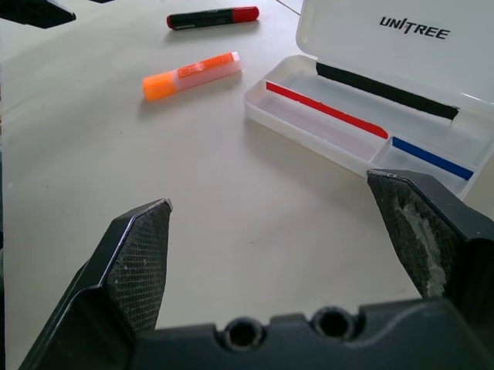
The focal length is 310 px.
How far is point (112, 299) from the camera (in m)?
0.061
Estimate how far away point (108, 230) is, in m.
0.076
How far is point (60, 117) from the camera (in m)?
0.333
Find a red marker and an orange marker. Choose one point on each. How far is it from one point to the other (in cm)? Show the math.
Red marker: pixel (212, 16), depth ≈ 39.2 cm
Orange marker: pixel (194, 73), depth ≈ 32.5 cm
Difference in the image plane ≈ 10.0 cm
Depth difference = 39.2 - 32.5 = 6.7 cm
Distance = √(difference in the image plane² + depth difference²) = √(10.0² + 6.7²) = 12.0 cm
